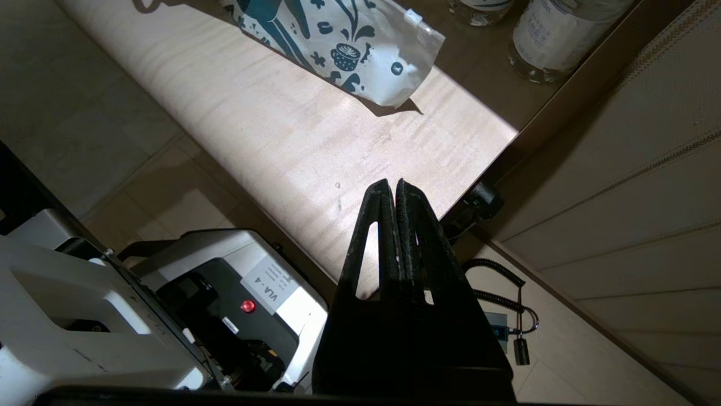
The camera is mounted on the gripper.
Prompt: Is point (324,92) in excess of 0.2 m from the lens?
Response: yes

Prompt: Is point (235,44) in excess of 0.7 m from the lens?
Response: no

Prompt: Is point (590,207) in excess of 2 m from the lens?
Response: no

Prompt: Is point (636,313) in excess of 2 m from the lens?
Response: no

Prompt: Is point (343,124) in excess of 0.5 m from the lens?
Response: no

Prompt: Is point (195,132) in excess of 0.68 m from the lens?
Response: no

